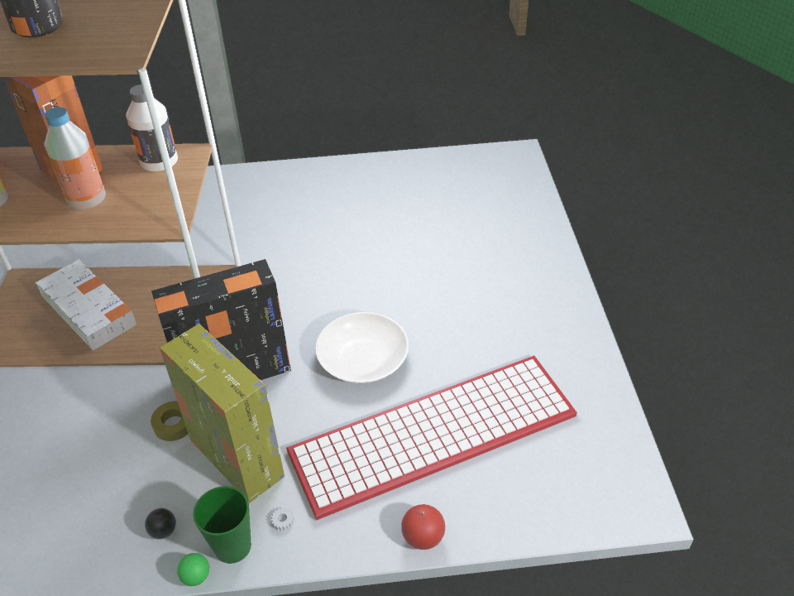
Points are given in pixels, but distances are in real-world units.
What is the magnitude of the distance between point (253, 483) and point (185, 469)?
131 mm

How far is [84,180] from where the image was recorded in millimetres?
1246

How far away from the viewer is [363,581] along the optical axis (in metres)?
1.16

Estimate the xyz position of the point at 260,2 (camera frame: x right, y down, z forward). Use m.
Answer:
(-0.609, -1.311, 3.764)

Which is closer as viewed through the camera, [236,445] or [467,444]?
[236,445]

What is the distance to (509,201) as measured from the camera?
5.602ft

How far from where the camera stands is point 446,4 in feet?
12.18

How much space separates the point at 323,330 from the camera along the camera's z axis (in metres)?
1.42

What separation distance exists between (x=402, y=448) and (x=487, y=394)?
16.8cm

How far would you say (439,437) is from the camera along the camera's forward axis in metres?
1.29

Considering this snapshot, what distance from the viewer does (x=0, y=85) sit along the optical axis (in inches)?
130.70

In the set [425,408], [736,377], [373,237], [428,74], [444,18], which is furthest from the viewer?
[444,18]

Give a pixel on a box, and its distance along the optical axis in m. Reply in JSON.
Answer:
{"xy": [231, 314], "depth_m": 1.271}

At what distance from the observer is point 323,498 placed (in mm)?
1216

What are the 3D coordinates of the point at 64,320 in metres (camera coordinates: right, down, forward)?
(-0.585, 0.040, 1.492)

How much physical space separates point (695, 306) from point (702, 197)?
1.669 feet

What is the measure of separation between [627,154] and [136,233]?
2.08 metres

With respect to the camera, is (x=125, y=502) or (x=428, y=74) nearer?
(x=125, y=502)
